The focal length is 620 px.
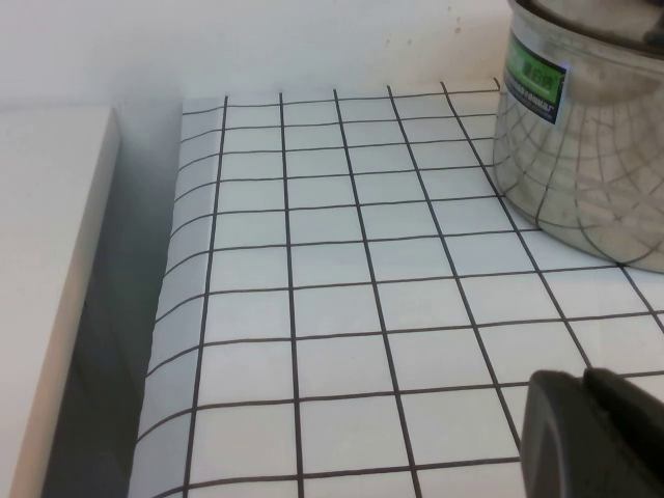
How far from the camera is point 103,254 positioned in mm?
660

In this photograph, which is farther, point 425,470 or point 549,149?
point 549,149

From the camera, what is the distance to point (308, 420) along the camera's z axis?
0.297 meters

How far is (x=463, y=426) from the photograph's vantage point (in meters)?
0.292

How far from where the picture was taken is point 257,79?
55.9 cm

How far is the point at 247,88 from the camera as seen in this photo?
1.851 ft

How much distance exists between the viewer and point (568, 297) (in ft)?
1.165

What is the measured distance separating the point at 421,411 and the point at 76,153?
1.183 ft

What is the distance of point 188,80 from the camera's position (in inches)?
21.83

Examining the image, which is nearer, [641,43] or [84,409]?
[641,43]

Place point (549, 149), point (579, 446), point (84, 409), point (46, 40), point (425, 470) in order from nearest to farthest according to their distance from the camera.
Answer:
point (579, 446), point (425, 470), point (549, 149), point (46, 40), point (84, 409)

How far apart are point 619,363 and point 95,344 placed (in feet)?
1.901

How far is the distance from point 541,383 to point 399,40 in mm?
490

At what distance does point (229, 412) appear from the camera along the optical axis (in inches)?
11.93

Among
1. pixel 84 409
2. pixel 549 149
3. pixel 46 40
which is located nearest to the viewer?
pixel 549 149

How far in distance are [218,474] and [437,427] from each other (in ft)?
0.332

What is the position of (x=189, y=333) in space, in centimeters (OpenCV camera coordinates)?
(-7.7, 4.2, 34.8)

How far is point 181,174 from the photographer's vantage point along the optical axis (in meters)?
0.480

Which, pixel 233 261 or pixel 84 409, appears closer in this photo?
pixel 233 261

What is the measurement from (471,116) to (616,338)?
253mm

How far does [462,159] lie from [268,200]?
0.495 ft

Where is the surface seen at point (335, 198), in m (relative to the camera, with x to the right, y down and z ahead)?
(0.005, -0.041, 0.437)

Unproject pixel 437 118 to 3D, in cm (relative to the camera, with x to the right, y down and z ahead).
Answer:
(9.0, -11.5, 52.2)
